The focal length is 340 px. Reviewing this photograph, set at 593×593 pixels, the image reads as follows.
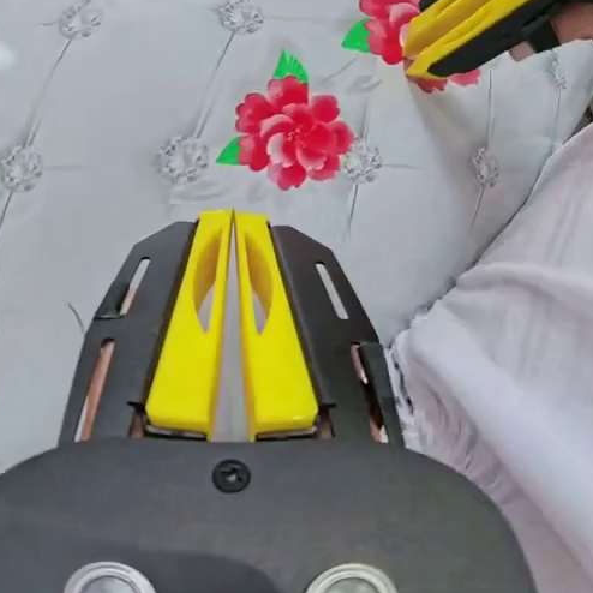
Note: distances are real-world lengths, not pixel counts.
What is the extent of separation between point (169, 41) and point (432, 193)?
0.238 meters

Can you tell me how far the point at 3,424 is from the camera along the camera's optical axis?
0.203 meters

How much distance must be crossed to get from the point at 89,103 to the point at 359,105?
0.206 metres

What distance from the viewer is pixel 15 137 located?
0.168m

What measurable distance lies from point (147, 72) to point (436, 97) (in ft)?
0.785

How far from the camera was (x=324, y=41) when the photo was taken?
21.6cm

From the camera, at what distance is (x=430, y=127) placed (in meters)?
0.248

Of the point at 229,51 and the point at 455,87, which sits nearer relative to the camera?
the point at 229,51

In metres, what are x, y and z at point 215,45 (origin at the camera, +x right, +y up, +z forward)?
(-0.055, 0.182, 0.194)

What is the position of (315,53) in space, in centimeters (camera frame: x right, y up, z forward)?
(2.1, 18.4, 21.6)

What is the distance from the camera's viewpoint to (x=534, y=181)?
0.940 feet

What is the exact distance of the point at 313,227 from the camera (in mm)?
236

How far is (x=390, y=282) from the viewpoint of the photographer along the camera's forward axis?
0.258m

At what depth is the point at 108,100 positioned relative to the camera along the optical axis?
0.183 m

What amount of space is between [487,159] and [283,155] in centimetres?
19.2

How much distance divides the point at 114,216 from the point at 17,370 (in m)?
0.146

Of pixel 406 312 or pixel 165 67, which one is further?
pixel 406 312

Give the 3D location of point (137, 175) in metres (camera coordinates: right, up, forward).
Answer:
(-0.108, 0.079, 0.200)

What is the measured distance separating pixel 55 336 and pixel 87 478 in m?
0.207

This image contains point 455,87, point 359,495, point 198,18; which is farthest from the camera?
point 455,87

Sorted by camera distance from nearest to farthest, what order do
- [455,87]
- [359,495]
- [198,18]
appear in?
[359,495] < [198,18] < [455,87]

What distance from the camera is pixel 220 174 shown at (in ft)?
0.706
